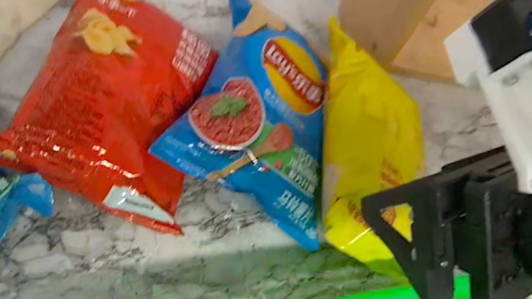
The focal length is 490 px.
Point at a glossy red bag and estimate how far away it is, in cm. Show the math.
Location: (111, 95)
Endpoints: (73, 194), (174, 18)
Size in the image = sqrt((174 - 73)**2 + (194 - 18)**2) = 203 px
Real size ~ 17.5 cm
Distance = focal length * real size / size in the image = 490 * 17.5 / 203 = 42.2 cm
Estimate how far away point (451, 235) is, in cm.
24.1
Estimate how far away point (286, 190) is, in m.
0.422
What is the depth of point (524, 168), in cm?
23.7
